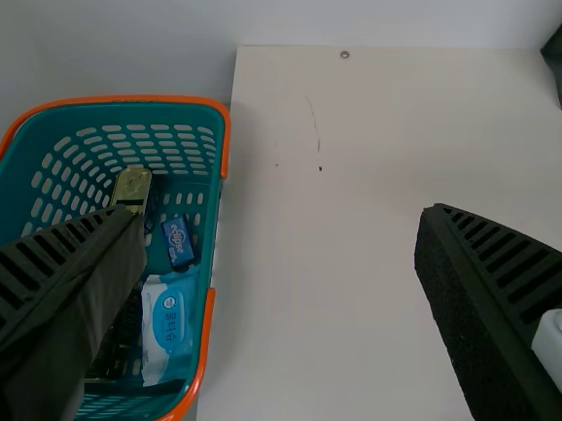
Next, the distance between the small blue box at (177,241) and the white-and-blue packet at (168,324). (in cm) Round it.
roughly 13 centimeters
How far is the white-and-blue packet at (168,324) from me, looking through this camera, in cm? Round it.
roughly 49 centimeters
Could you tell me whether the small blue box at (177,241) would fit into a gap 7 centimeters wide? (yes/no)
yes
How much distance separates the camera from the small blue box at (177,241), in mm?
roughly 572 millimeters
